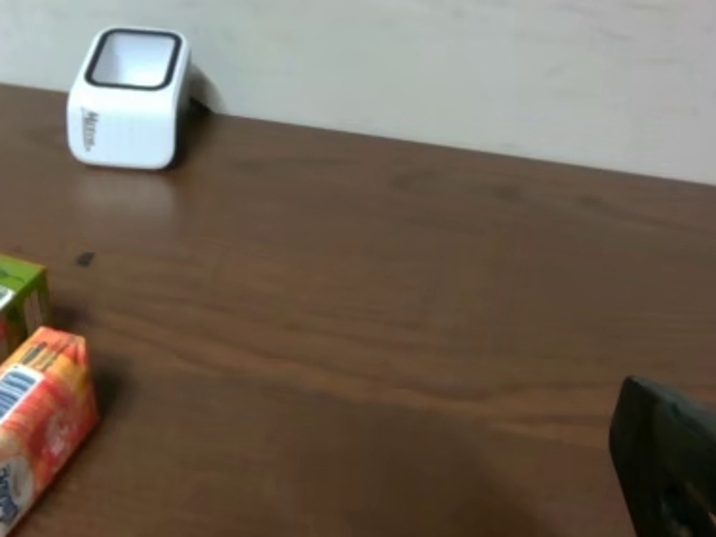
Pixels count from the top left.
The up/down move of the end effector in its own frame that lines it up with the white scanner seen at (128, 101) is 51 mm down.
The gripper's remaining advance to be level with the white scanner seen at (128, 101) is 404 mm.
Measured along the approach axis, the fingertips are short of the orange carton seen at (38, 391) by 116 mm.
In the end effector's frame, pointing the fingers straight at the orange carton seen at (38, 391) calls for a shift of 100 mm left and 92 mm down.
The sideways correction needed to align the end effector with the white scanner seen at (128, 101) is 132 mm left.
